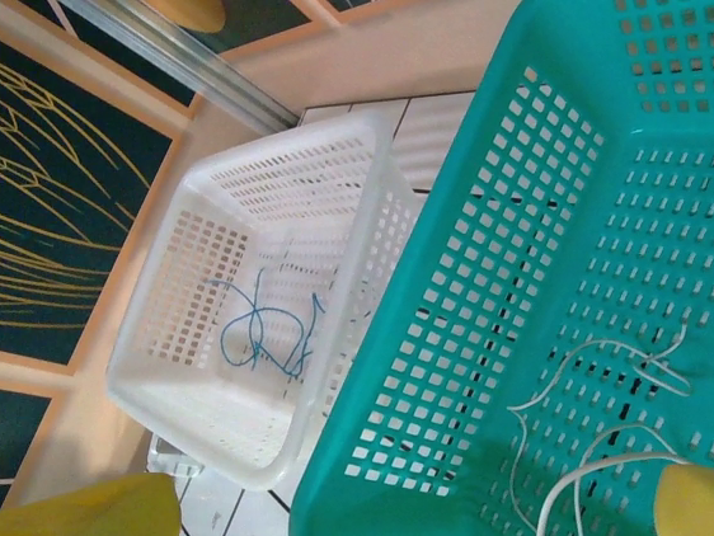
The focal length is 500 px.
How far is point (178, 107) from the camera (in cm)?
61.8
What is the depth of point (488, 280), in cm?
29.7
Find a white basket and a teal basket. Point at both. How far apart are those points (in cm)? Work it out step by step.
White basket: pixel (310, 208), depth ≈ 50.4 cm
Teal basket: pixel (621, 193), depth ≈ 31.3 cm
Offset in the image plane ≈ 23.2 cm
Depth offset = 50.4 - 31.3 = 19.1 cm
Total distance = √(offset in the image plane² + depth offset²) = √(23.2² + 19.1²) = 30.1 cm
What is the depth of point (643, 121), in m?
0.309
